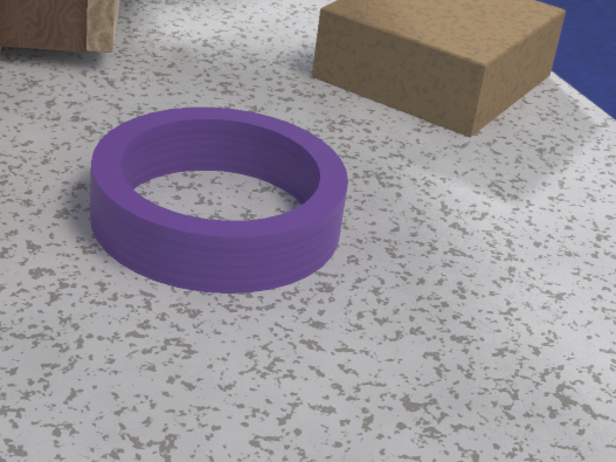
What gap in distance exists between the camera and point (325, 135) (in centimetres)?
54.3

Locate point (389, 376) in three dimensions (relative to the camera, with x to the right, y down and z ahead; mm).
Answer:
(27, 48, 405)

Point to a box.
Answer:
[437,46]

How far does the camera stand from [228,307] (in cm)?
42.7

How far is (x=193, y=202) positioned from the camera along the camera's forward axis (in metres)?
0.482

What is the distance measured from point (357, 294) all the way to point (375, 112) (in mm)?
147

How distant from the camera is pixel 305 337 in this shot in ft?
1.368

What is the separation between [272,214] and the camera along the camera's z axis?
18.95 inches

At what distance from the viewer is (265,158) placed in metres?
0.497

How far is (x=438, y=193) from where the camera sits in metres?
0.510

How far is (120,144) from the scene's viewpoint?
46.6 cm

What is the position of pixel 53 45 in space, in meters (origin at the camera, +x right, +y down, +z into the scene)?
(-0.118, -0.086, 0.560)

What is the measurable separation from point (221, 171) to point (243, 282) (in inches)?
3.37
